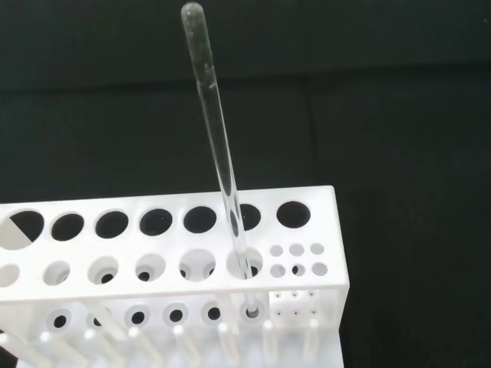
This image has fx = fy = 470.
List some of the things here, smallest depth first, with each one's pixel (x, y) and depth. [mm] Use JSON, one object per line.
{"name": "clear glass stirring rod", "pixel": [193, 19], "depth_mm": 163}
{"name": "white test tube rack", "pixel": [156, 280], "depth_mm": 276}

